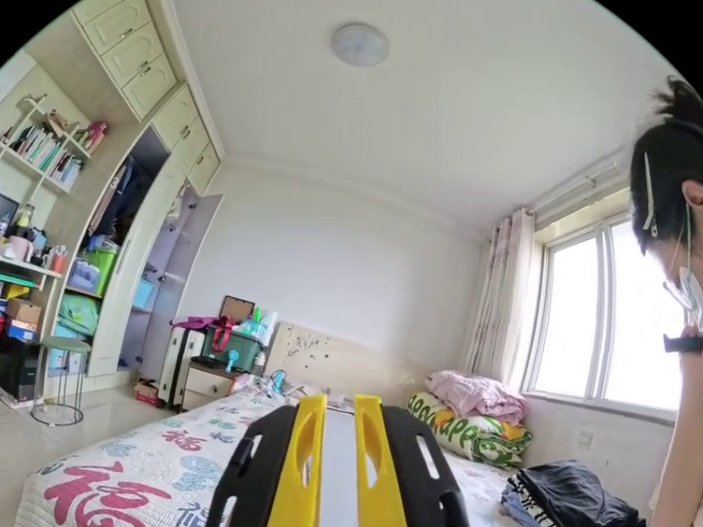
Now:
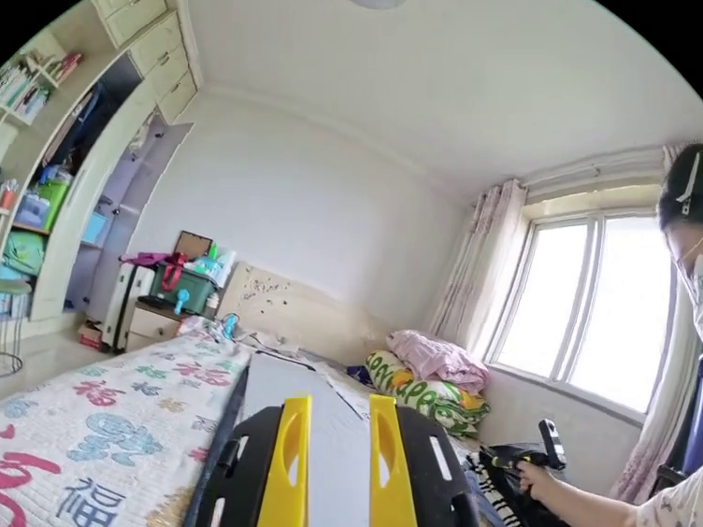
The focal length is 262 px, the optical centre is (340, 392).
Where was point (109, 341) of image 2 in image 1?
[165, 398]
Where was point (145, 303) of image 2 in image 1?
[198, 363]
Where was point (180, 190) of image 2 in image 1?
[220, 258]
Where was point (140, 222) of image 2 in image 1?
[186, 289]
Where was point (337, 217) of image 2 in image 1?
[365, 272]
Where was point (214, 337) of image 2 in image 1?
[266, 393]
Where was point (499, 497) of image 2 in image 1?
[540, 511]
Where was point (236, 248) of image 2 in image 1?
[277, 309]
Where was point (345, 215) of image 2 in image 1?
[373, 269]
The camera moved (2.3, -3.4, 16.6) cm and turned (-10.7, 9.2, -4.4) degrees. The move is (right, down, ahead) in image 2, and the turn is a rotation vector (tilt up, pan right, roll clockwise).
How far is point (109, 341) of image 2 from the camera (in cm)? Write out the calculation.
In image 1: (165, 398)
Lens distortion: too large to triangulate
Estimated depth ≈ 227.7 cm
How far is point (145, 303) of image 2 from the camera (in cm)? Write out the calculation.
In image 1: (198, 363)
Lens distortion: too large to triangulate
Estimated depth ≈ 220.4 cm
